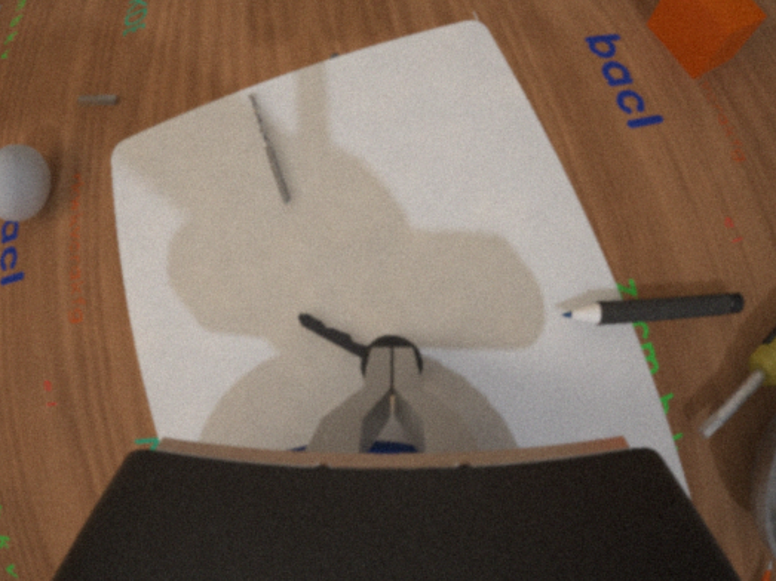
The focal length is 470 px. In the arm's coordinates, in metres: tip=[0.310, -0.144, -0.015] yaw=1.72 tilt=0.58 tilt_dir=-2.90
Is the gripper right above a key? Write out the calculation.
Key: at (359, 349)
Where the gripper would land: (393, 362)
Error right in the picture ≈ -0.014 m
Error up in the picture ≈ 0.006 m
Picture right, in the arm's axes = (cos(yaw), sin(yaw)) = (cos(1.72), sin(1.72)) = (-0.149, 0.989)
Picture up, in the arm's axes = (-sin(yaw), cos(yaw)) = (-0.989, -0.149)
Move = error right × picture right + error up × picture up = -0.014 × (-0.149, 0.989) + 0.006 × (-0.989, -0.149) = (-0.004, -0.015) m
Target = tip + move = (0.310, -0.144) + (-0.004, -0.015) = (0.306, -0.159) m
Distance to move = √((-0.004)² + (-0.015)²) = 0.016 m
Lined up (within 0.02 m)? 0.016 < 0.02, so yes
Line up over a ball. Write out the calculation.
Ball: at (15, 183)
Where the gripper would land: (393, 362)
Error right in the picture ≈ -0.193 m
Error up in the picture ≈ 0.075 m
Picture right, in the arm's axes = (cos(yaw), sin(yaw)) = (cos(1.72), sin(1.72)) = (-0.149, 0.989)
Picture up, in the arm's axes = (-sin(yaw), cos(yaw)) = (-0.989, -0.149)
Move = error right × picture right + error up × picture up = -0.193 × (-0.149, 0.989) + 0.075 × (-0.989, -0.149) = (-0.045, -0.202) m
Target = tip + move = (0.310, -0.144) + (-0.045, -0.202) = (0.265, -0.346) m
Distance to move = √((-0.045)² + (-0.202)²) = 0.207 m
Lined up already (within 0.02 m)? 0.207 ≥ 0.02, so no
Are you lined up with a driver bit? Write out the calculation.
Driver bit: at (98, 100)
Where the gripper would land: (393, 362)
Error right in the picture ≈ -0.174 m
Error up in the picture ≈ 0.137 m
Picture right, in the arm's axes = (cos(yaw), sin(yaw)) = (cos(1.72), sin(1.72)) = (-0.149, 0.989)
Picture up, in the arm's axes = (-sin(yaw), cos(yaw)) = (-0.989, -0.149)
Move = error right × picture right + error up × picture up = -0.174 × (-0.149, 0.989) + 0.137 × (-0.989, -0.149) = (-0.110, -0.192) m
Target = tip + move = (0.310, -0.144) + (-0.110, -0.192) = (0.200, -0.336) m
Distance to move = √((-0.110)² + (-0.192)²) = 0.221 m
Lined up (within 0.02 m)? 0.221 ≥ 0.02, so no
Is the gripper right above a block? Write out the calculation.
Block: at (705, 18)
Where the gripper would land: (393, 362)
Error right in the picture ≈ 0.162 m
Error up in the picture ≈ 0.159 m
Picture right, in the arm's axes = (cos(yaw), sin(yaw)) = (cos(1.72), sin(1.72)) = (-0.149, 0.989)
Picture up, in the arm's axes = (-sin(yaw), cos(yaw)) = (-0.989, -0.149)
Move = error right × picture right + error up × picture up = 0.162 × (-0.149, 0.989) + 0.159 × (-0.989, -0.149) = (-0.181, 0.137) m
Target = tip + move = (0.310, -0.144) + (-0.181, 0.137) = (0.129, -0.007) m
Distance to move = √((-0.181)² + 0.137²) = 0.227 m
Lined up (within 0.02 m)? 0.227 ≥ 0.02, so no
